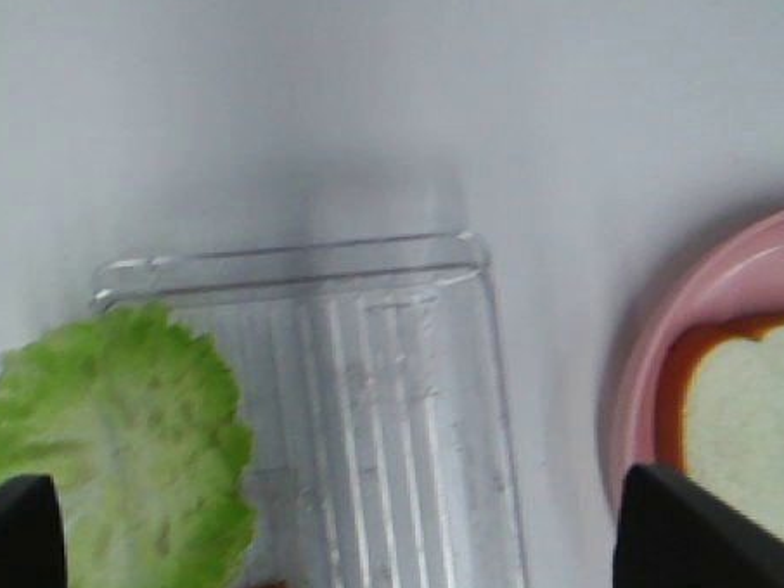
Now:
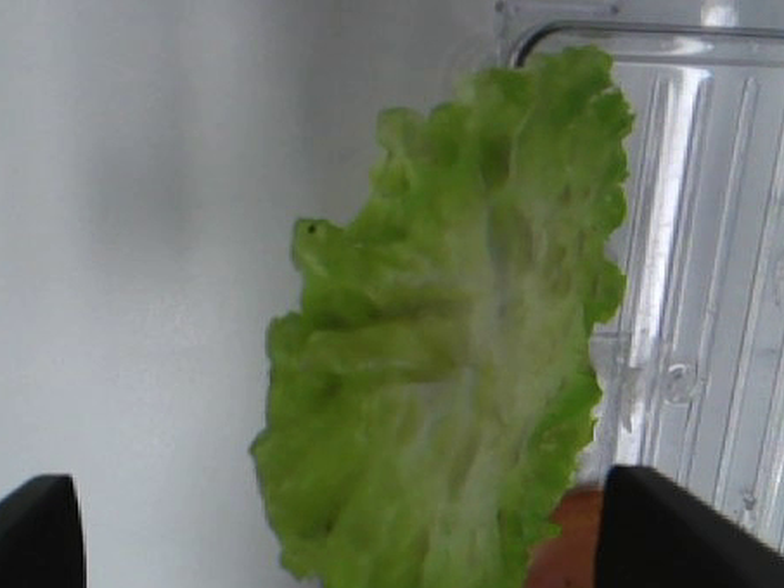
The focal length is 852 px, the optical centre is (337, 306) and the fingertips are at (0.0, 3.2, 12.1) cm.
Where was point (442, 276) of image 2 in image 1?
[65, 433]
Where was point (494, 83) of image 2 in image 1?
[77, 327]
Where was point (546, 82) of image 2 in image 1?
[113, 324]
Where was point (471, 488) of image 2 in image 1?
[114, 563]
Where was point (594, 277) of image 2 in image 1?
[213, 432]
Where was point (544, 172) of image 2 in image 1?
[132, 371]
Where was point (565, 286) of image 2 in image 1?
[174, 436]
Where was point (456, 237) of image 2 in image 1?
[71, 411]
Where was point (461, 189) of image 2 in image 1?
[68, 385]
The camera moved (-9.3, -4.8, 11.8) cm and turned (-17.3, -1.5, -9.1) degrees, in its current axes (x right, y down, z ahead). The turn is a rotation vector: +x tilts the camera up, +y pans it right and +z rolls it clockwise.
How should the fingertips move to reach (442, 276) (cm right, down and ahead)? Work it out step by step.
In image 1: (65, 433)
Lens distortion: small
Corrected for the turn = (65, 433) rotated by (17.3, 1.5, 9.1) degrees = (91, 132)
Shift in x = 91 − 442 = -351 px
Pixels from centre = 91 − 337 = -246 px
Depth = (focal length × move right − pixels from centre × move ahead) ÷ shift = (852 × (-9.3) − (-246) × 11.8) ÷ (-351) = (-7923.6 − (-2902.8)) ÷ (-351) = -5020.8 ÷ (-351) = 14.3 cm
Right of the camera = (x − centre x) × depth ÷ focal length = (442 − 337) × 14.3 ÷ 852 = 1.8 cm
Down from the camera = (y − centre y) × depth ÷ focal length = (276 − 306) × 14.3 ÷ 852 = -0.5 cm
Offset = (right, down, depth) − fingertips = (1.8, -0.5, 14.3) − (0.0, 3.2, 12.1) = (1.8, -3.7, 2.2) cm
Between the fingers? no
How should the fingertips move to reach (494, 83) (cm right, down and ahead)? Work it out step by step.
In image 1: (77, 327)
Lens distortion: small
Corrected for the turn = (77, 327) rotated by (17.3, 1.5, 9.1) degrees = (111, 23)
Shift in x = 111 − 494 = -383 px
Pixels from centre = 111 − 337 = -226 px
Depth = (focal length × move right − pixels from centre × move ahead) ÷ shift = (852 × (-9.3) − (-226) × 11.8) ÷ (-383) = (-7923.6 − (-2666.8)) ÷ (-383) = -5256.8 ÷ (-383) = 13.7 cm
Right of the camera = (x − centre x) × depth ÷ focal length = (494 − 337) × 13.7 ÷ 852 = 2.5 cm
Down from the camera = (y − centre y) × depth ÷ focal length = (83 − 306) × 13.7 ÷ 852 = -3.6 cm
Offset = (right, down, depth) − fingertips = (2.5, -3.6, 13.7) − (0.0, 3.2, 12.1) = (2.5, -6.8, 1.6) cm
Between the fingers? no
